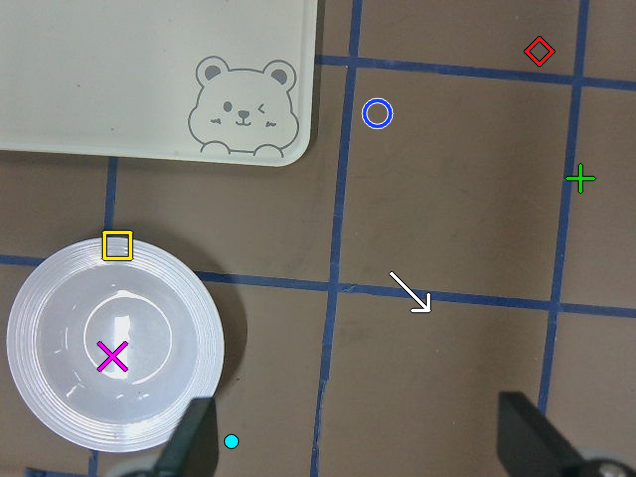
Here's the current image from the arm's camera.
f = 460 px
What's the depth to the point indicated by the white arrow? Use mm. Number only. 498
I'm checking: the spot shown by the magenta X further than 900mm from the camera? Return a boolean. False
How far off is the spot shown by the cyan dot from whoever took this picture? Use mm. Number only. 509
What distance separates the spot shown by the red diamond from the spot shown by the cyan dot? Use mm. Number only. 532
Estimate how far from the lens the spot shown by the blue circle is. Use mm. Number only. 487
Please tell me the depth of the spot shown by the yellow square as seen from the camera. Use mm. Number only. 466
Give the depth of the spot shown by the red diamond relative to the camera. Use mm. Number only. 481
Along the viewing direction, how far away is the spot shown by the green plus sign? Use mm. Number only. 488
